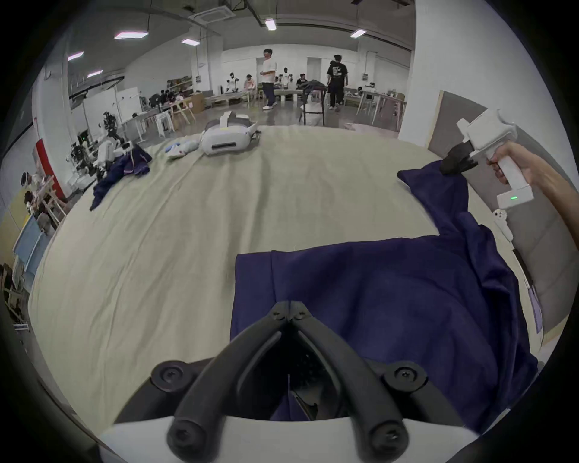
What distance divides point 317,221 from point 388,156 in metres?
0.446

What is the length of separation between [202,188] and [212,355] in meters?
0.323

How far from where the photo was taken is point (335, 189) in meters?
0.337

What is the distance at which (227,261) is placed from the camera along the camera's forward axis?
22.4 cm

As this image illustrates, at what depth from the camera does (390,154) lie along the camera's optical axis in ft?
1.694

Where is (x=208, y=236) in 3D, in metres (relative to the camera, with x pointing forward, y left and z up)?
(0.253, 0.129, -0.006)

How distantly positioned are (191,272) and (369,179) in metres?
0.410

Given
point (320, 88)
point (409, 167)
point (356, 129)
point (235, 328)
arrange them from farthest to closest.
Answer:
point (356, 129) → point (320, 88) → point (409, 167) → point (235, 328)

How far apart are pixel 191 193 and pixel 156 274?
19.6 cm

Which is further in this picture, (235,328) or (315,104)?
(315,104)

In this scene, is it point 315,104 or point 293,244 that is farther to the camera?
point 315,104

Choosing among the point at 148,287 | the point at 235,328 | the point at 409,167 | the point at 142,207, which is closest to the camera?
the point at 235,328

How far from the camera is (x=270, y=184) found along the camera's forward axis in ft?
1.133

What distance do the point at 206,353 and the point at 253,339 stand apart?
5.29 inches

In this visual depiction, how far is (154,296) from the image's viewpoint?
181 millimetres

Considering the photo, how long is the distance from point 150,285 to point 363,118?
15.619 feet

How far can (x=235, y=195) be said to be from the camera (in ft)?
1.050

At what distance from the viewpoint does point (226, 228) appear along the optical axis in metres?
0.262

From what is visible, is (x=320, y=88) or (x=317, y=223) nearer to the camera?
(x=317, y=223)

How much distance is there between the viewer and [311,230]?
26.3 cm

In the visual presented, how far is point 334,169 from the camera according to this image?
0.399 m

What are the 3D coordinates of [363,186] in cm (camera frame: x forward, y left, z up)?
(35.0, -16.5, 10.1)

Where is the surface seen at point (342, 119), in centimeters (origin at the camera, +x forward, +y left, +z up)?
(307.1, -113.3, 242.1)
